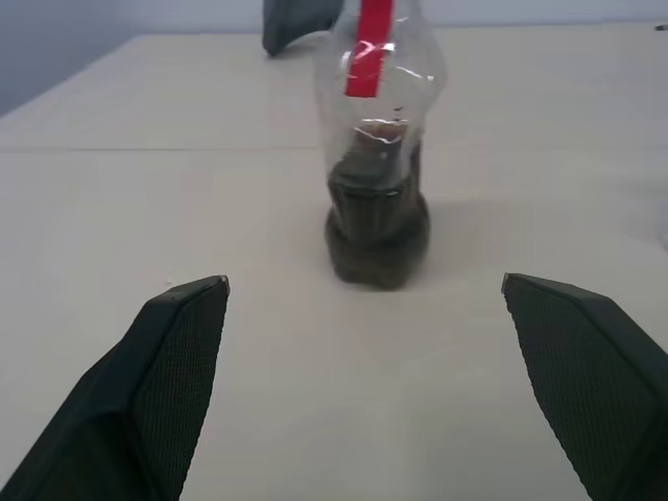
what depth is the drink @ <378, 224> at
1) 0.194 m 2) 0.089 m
1
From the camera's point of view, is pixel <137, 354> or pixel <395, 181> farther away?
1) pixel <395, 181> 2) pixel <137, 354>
1
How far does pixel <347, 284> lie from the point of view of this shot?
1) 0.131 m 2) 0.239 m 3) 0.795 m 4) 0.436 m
2
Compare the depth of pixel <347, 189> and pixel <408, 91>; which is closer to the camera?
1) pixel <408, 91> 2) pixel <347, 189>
1
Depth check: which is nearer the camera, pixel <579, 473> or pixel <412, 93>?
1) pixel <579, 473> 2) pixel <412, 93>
1
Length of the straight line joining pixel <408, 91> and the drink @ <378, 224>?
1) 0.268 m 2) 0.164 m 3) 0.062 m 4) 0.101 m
3
